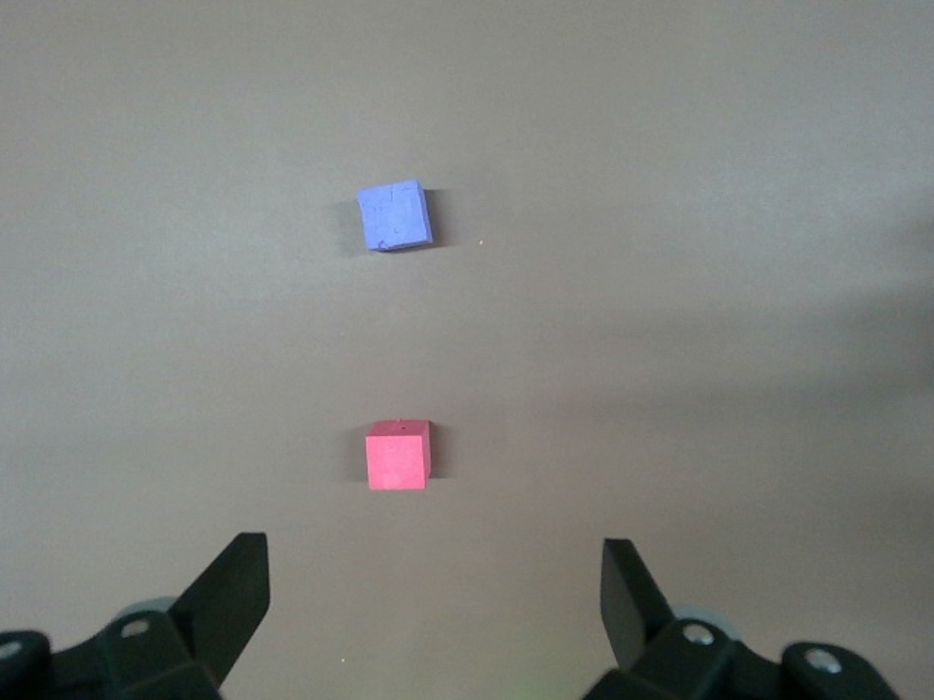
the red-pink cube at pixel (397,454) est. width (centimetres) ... 6.9
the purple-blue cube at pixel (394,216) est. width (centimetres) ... 6.5
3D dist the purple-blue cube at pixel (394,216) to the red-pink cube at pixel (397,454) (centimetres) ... 24.4
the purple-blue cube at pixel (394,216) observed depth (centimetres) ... 55.7
